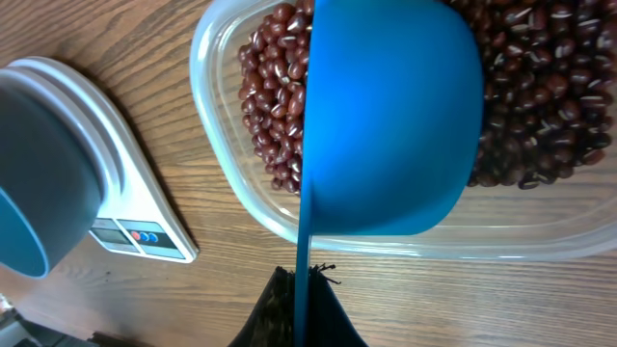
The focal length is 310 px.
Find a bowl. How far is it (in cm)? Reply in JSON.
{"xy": [547, 223], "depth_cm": 17.6}
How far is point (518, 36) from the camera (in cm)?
10.6
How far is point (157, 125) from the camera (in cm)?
26.0
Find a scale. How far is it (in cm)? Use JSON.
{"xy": [138, 229], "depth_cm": 32.2}
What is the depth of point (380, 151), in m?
0.081
